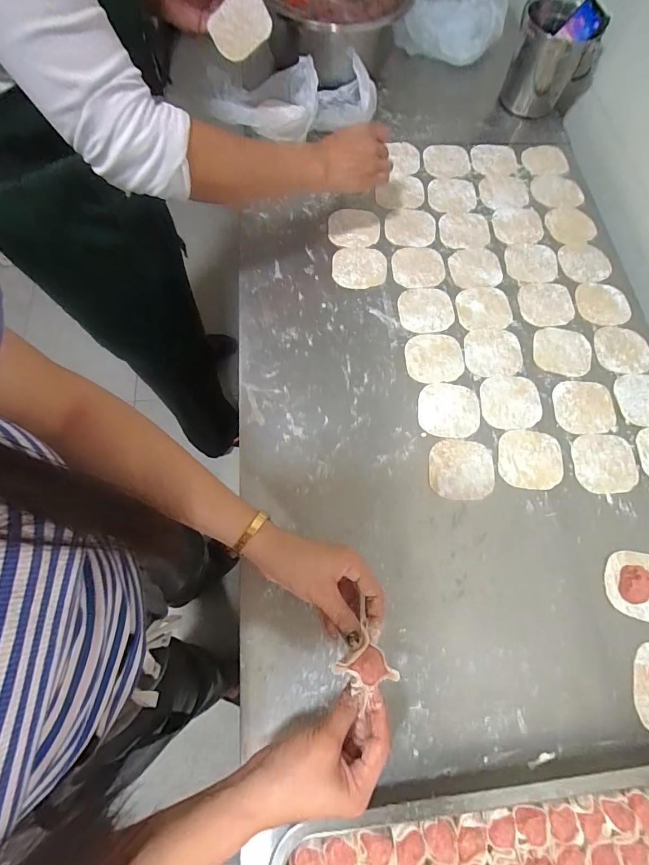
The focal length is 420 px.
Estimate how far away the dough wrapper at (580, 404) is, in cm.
57.1
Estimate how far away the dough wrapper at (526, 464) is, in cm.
53.6
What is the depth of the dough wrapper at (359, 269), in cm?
64.0
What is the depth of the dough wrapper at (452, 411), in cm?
55.7
